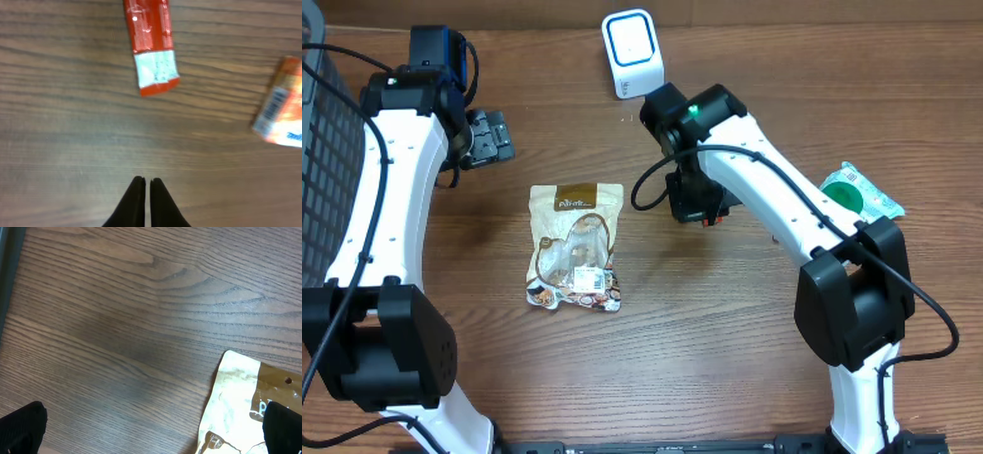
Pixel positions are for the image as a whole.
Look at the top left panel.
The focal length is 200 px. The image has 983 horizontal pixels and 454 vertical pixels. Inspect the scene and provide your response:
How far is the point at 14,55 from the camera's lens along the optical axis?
14.3 centimetres

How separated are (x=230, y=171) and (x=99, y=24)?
19.6 cm

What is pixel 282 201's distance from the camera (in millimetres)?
265

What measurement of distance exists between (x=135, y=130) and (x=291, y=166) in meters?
0.192

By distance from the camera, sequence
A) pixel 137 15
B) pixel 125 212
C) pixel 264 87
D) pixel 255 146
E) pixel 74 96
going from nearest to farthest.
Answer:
1. pixel 125 212
2. pixel 137 15
3. pixel 74 96
4. pixel 264 87
5. pixel 255 146

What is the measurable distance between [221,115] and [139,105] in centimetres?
7.8

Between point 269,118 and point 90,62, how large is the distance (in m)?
0.158

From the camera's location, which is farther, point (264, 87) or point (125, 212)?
point (264, 87)

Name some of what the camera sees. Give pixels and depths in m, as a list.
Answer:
- red packet [151, 43]: 0.148 m

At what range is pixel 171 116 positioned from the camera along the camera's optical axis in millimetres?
184

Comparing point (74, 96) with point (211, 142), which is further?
point (211, 142)

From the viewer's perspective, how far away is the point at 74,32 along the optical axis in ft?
0.468

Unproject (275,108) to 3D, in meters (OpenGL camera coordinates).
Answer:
(0.107, 0.004, -0.174)

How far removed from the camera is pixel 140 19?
142mm

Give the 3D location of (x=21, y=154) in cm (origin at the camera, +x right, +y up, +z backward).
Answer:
(-11.4, -3.6, -17.8)

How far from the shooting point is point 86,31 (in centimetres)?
14.3

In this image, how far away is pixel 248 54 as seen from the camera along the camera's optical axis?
169 millimetres

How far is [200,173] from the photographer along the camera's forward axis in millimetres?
220
